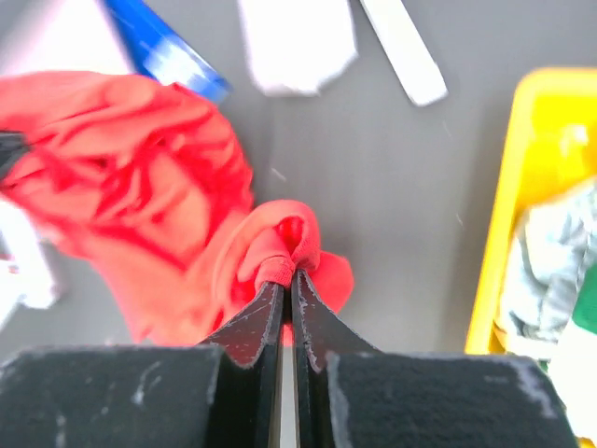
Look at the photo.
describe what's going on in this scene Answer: a dark gripper is reaching down to a crumpled piece of red fabric on a grey surface. some white items and a blue object sit near the top, partly blurred. on the right there's a yellow container with whitish crumpled stuff and something green in it.
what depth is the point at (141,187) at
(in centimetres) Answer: 29.6
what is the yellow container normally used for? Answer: holding or storing things
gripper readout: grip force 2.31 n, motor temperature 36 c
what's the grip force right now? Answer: 2.31 n
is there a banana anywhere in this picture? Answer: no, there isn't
